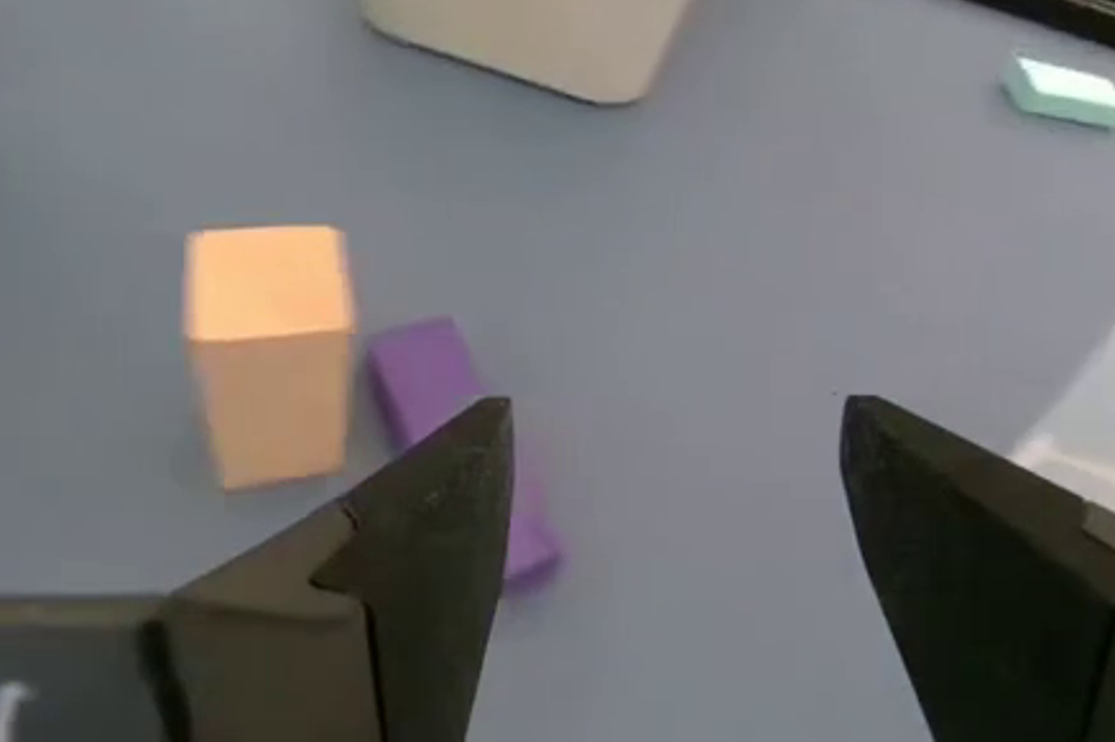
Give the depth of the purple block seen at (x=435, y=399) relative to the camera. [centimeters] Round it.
21 centimeters
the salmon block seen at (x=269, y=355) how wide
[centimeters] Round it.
3 centimeters
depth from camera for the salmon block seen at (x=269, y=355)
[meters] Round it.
0.16 meters
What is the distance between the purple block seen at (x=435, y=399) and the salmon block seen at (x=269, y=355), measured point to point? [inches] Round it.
2 inches
